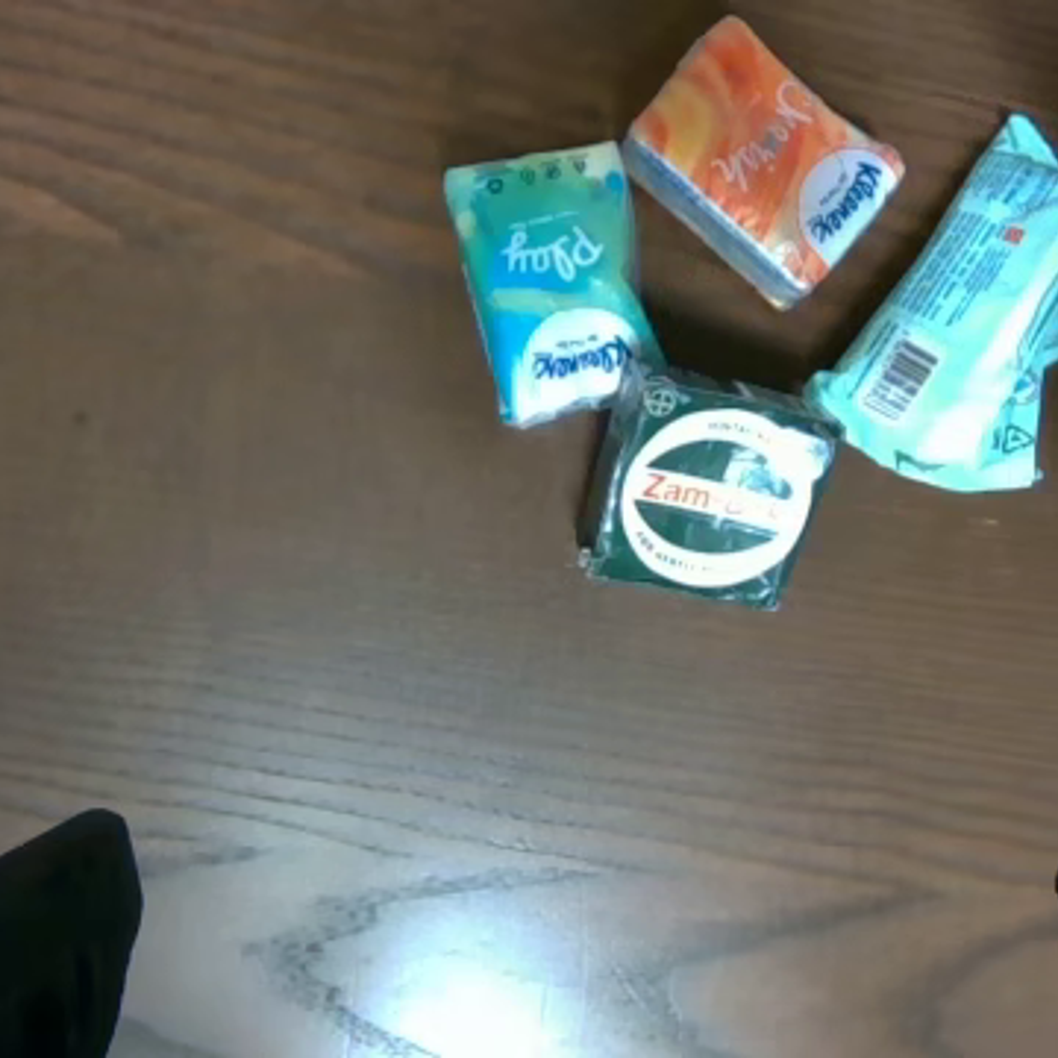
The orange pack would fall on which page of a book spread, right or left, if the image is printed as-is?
right
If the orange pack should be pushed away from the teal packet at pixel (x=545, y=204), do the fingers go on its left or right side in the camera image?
left
